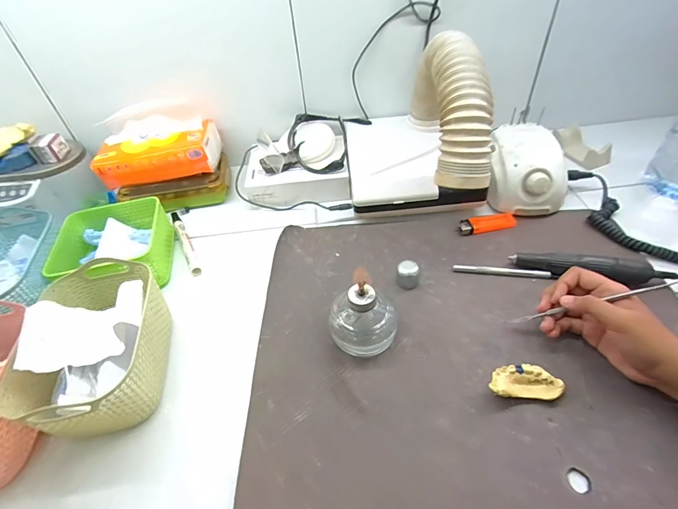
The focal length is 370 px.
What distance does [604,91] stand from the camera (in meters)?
0.66

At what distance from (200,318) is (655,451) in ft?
1.57

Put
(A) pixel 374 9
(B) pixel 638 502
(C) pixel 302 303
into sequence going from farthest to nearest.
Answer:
(A) pixel 374 9
(C) pixel 302 303
(B) pixel 638 502

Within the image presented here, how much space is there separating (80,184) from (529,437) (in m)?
0.70

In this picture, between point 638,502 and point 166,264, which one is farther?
point 166,264

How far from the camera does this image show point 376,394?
1.232 ft

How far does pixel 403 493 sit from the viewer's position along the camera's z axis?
1.036ft

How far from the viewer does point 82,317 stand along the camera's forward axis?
1.255ft

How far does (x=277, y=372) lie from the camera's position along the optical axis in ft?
1.31

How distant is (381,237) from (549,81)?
57.8 cm

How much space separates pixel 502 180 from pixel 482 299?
190mm

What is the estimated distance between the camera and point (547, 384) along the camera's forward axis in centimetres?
35.5

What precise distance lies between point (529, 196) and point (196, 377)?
48.7 cm

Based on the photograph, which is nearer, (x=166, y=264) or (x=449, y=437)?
(x=449, y=437)

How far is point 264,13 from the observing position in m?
0.60

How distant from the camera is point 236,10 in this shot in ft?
2.02

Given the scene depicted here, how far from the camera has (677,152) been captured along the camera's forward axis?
506mm

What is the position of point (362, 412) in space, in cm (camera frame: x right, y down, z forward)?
(2.4, 15.6, 36.5)

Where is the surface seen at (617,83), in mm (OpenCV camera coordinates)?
(474, -291, 629)

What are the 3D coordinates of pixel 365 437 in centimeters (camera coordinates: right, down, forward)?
(2.6, 17.3, 35.1)

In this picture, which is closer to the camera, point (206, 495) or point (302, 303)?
point (206, 495)

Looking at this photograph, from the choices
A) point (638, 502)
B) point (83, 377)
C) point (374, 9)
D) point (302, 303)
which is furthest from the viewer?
point (374, 9)

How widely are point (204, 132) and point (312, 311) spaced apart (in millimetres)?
332
